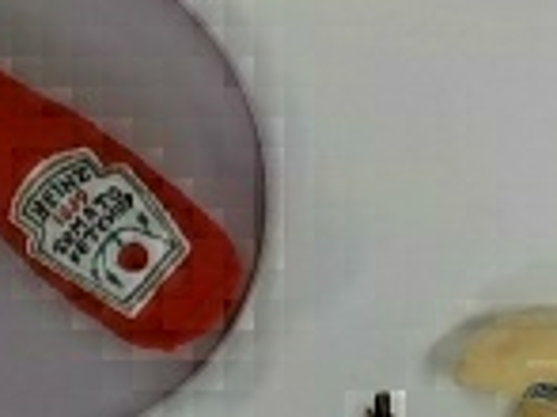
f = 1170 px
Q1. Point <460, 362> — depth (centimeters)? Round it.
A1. 56 cm.

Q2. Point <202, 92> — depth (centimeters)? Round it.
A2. 56 cm.

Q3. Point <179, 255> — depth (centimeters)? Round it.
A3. 50 cm.

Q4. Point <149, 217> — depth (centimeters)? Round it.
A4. 50 cm.

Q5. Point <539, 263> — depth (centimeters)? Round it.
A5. 57 cm.

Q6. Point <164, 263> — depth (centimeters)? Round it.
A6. 50 cm.

